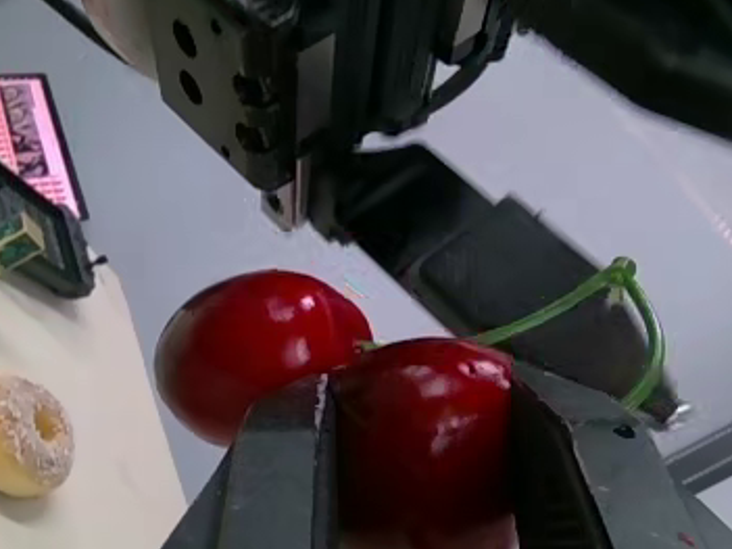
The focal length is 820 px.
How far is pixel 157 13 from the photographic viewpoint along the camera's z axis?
0.420ft

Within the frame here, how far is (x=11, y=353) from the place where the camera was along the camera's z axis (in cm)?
56.2

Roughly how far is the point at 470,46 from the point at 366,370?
73 mm

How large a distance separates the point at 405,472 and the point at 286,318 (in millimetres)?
31

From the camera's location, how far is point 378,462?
0.293 ft

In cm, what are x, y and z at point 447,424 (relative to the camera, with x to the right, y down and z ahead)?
(0.9, 1.7, 9.0)

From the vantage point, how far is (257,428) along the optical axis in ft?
0.264

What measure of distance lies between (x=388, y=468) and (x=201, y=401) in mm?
34

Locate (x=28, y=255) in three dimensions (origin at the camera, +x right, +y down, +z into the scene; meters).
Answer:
(-0.225, -0.012, 0.538)

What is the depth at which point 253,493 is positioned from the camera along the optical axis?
0.069 metres

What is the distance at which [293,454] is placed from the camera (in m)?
0.076

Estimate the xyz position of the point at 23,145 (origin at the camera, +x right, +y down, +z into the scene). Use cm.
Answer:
(-44.1, -16.6, 105.0)

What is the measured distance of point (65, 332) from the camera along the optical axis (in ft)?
2.198

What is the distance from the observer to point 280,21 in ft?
0.373

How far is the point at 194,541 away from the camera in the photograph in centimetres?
6.7

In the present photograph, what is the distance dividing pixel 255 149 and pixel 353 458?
2.44 inches

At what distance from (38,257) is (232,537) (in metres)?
0.634

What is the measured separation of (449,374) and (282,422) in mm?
22
